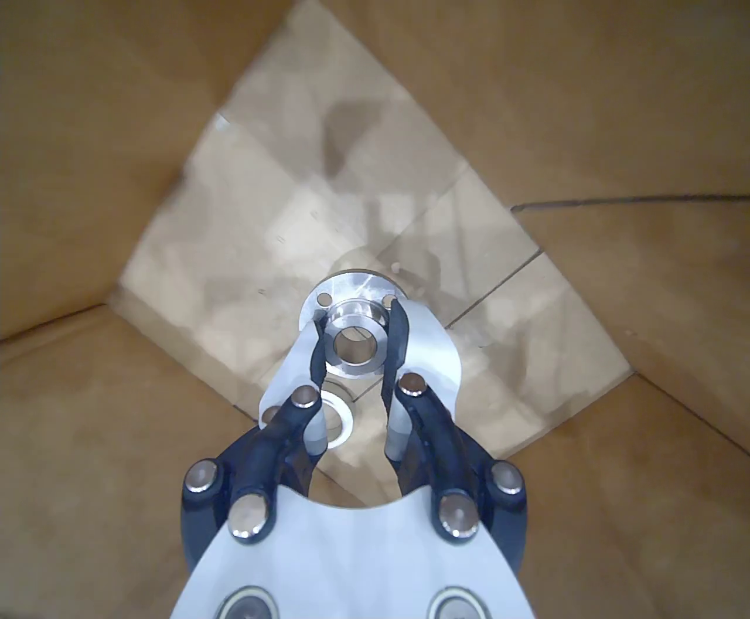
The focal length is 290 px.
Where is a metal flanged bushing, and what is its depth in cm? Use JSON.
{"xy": [353, 302], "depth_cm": 13.0}
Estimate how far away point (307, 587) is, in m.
0.049
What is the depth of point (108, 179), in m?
0.123
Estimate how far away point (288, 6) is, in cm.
12.8
